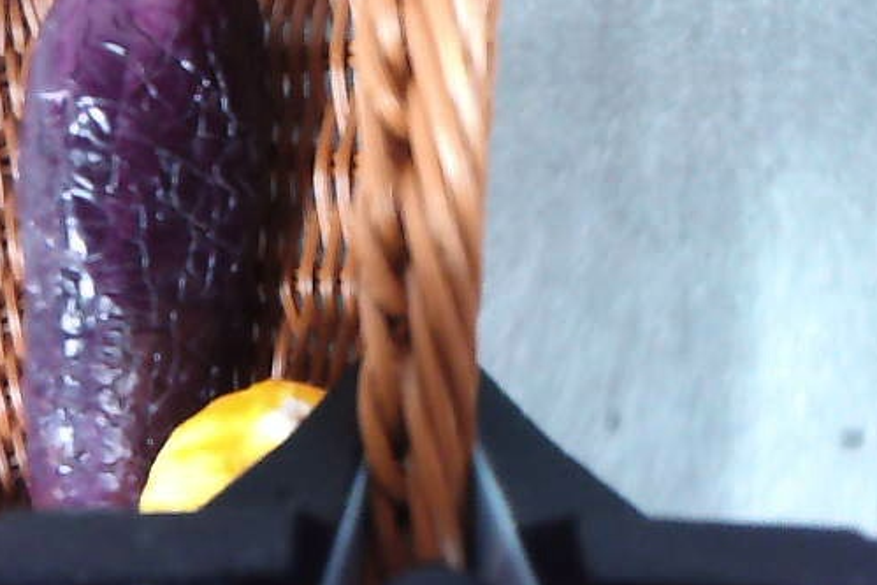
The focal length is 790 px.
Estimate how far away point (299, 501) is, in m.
0.081
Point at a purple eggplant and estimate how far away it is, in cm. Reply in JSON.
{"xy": [148, 106], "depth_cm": 15.4}
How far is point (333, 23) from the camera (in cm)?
17.6
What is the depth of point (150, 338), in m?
0.158
